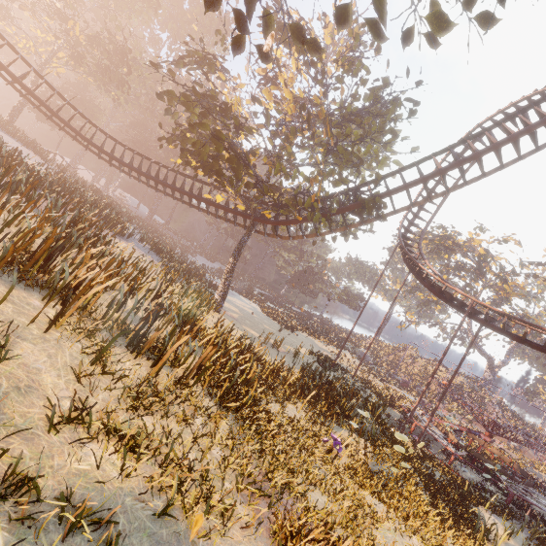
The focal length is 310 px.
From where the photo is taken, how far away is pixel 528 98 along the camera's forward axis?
20.3m

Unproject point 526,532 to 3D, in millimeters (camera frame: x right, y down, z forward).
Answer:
(12965, 13358, 15933)

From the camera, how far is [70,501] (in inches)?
113

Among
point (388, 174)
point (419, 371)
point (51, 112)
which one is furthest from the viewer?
point (419, 371)

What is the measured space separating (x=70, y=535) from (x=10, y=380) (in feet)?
7.11

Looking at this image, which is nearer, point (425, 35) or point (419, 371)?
point (425, 35)

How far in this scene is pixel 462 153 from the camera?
2651 centimetres

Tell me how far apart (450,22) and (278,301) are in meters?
55.4

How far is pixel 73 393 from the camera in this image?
4.45 m

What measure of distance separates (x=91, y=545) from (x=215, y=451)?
9.97 ft

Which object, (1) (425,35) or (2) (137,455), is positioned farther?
(1) (425,35)

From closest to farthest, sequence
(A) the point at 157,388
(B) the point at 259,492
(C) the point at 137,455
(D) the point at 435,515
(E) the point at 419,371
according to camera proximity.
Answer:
1. (C) the point at 137,455
2. (B) the point at 259,492
3. (A) the point at 157,388
4. (D) the point at 435,515
5. (E) the point at 419,371

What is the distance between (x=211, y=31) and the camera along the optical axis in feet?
186

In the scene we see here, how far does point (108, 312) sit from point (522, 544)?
778 inches

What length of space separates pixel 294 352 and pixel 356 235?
11101 millimetres

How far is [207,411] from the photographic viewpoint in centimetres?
677

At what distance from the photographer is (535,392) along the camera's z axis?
233 feet

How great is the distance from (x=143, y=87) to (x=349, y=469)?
49.9 metres

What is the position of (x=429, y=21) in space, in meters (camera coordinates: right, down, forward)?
(2.10, -3.36, 4.26)

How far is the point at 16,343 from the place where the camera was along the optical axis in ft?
15.1

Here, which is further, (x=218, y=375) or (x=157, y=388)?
(x=218, y=375)

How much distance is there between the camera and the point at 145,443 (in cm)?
453

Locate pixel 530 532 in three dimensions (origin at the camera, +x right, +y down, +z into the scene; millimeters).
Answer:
(13071, 13214, 15765)
